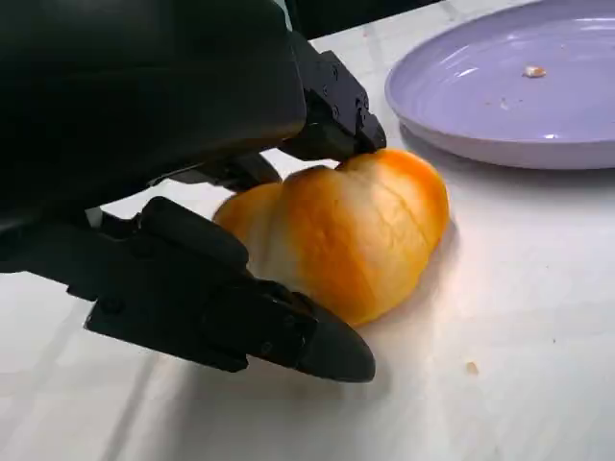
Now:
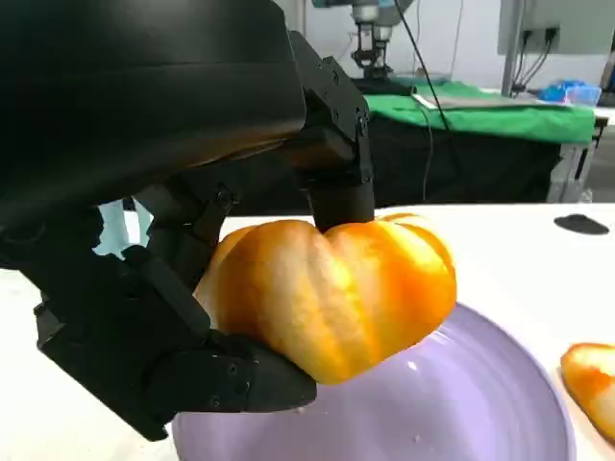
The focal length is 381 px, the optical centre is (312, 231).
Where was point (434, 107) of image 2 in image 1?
out of view
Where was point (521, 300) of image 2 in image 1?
out of view
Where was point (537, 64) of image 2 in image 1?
out of view
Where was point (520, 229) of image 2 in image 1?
out of view
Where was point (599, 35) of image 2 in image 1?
out of view
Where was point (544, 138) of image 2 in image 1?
out of view
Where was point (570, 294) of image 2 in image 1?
out of view
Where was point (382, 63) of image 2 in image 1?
out of view
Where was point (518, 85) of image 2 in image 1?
out of view
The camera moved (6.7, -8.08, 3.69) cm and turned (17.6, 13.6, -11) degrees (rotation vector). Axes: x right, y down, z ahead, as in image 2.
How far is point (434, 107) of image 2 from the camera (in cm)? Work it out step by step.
Same point in image 1: out of view, so can't triangulate
Estimated depth: about 77.8 cm
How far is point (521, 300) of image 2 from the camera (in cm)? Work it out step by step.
Same point in image 1: out of view, so can't triangulate
Estimated depth: about 31.3 cm
